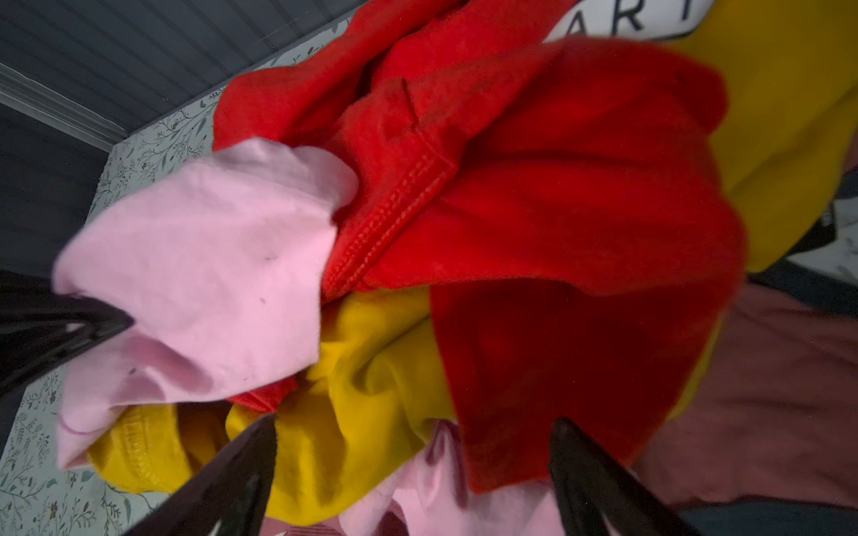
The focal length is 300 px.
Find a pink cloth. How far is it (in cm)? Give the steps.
Location: (207, 253)
Edge pixels: (150, 187), (238, 393)
Size in pixels = sqrt((238 - 150)**2 + (393 - 187)**2) = 224 px
True size ~ 8.9 cm
Distance from the camera = focal length * true size / size in pixels = 300 * 8.9 / 224 = 11.9 cm
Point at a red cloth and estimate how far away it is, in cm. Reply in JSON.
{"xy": [472, 108], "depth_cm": 8.6}
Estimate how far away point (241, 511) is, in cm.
7.8
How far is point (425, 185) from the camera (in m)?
0.090
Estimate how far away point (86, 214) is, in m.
0.635
